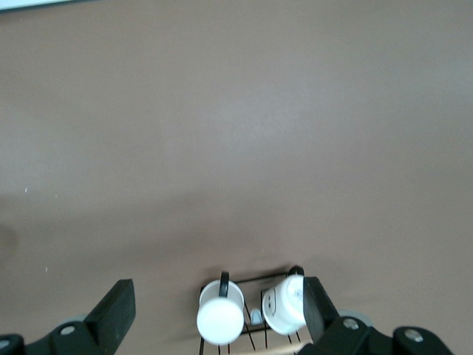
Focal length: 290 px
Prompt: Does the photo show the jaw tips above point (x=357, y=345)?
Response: Yes.

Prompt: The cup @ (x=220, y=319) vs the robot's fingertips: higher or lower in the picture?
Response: The cup @ (x=220, y=319) is lower in the picture.

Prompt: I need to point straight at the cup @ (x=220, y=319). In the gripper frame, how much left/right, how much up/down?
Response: Move the gripper 1.8 cm to the left and 23.4 cm down.

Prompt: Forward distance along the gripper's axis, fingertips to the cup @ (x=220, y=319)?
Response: Roughly 32.5 cm ahead of the tips.

